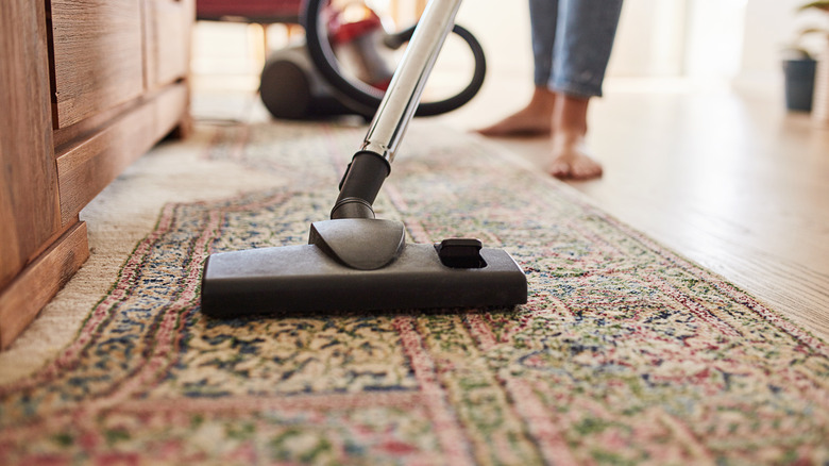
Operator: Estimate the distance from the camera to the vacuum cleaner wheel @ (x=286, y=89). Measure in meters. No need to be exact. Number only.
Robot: 2.2
